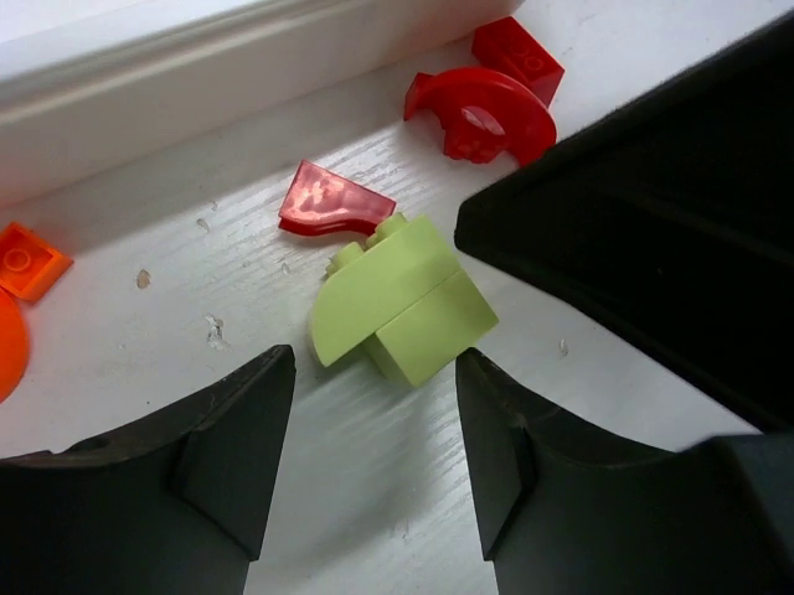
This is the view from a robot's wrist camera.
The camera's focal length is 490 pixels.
[INFO] breadth of the yellow-green lego at pixel (398, 298) (cm): 4.7
[INFO] dist the orange disc at pixel (15, 346) to the orange lego at pixel (31, 265) (cm): 2.3
[INFO] the orange disc z-depth (cm): 13.2
